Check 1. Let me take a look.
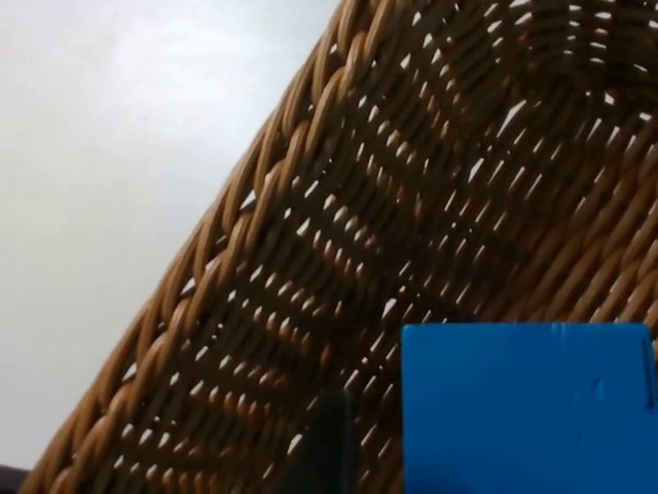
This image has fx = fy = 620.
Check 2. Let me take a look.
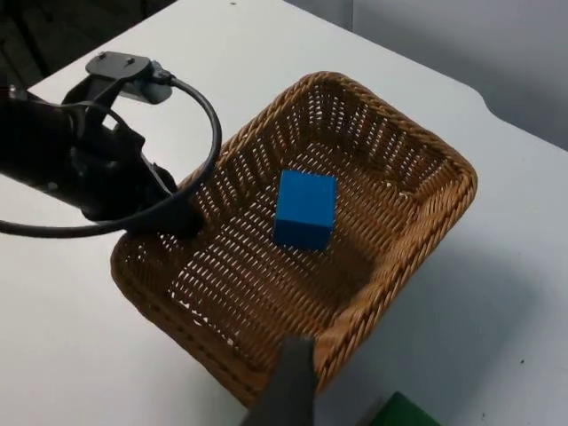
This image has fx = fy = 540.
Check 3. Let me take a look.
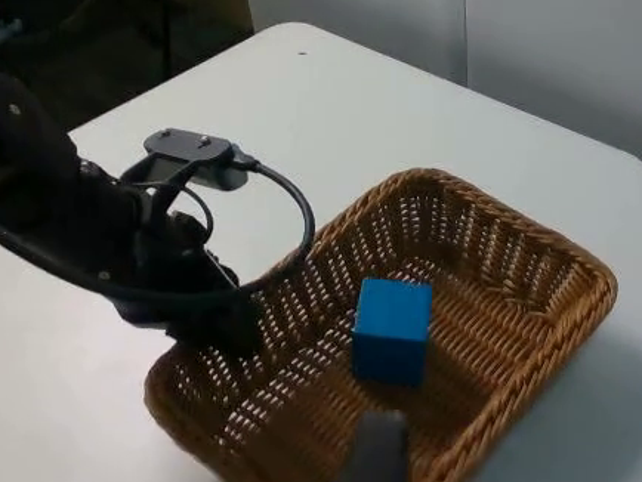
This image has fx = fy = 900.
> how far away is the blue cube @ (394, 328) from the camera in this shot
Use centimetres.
Around 61.3 cm.
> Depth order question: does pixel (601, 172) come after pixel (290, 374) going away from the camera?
yes
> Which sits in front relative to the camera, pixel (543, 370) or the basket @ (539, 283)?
The nearer one is pixel (543, 370).
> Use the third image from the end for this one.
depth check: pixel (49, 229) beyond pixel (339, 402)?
yes
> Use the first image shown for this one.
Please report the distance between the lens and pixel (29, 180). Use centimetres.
It's about 39.2 cm away.
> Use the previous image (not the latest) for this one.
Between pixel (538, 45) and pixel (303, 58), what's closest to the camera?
That would be pixel (538, 45).
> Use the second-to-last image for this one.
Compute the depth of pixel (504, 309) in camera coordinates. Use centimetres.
I'd estimate 51.9 cm.
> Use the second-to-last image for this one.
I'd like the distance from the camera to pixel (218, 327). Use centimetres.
The camera is 47.3 cm from pixel (218, 327).
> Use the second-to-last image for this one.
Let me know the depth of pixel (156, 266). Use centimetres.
46.1 cm from the camera.
